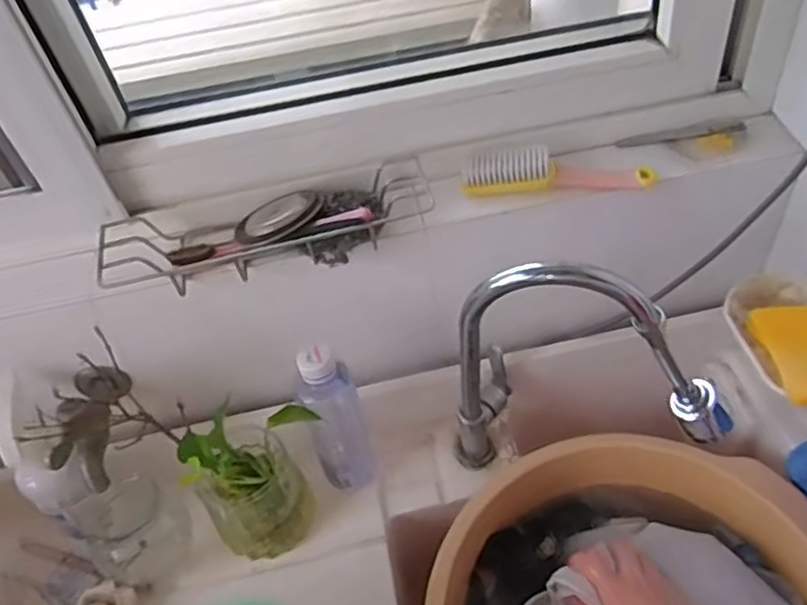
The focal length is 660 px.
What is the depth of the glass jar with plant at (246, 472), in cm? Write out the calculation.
Edges: (274, 412), (274, 558)
Physical size across the line of sight ≈ 14.2 cm
Size in the image = 558 − 412 = 146 px
Depth = focal length × physical size ÷ size in the image = 660 × 14.2 ÷ 146 = 64.2 cm
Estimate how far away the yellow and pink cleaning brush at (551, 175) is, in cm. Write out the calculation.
Edges: (463, 184), (658, 175)
Physical size across the line of sight ≈ 18.6 cm
Size in the image = √((658 − 463)² + (184 − 175)²) = 195 px
Depth = focal length × physical size ÷ size in the image = 660 × 18.6 ÷ 195 = 63.0 cm
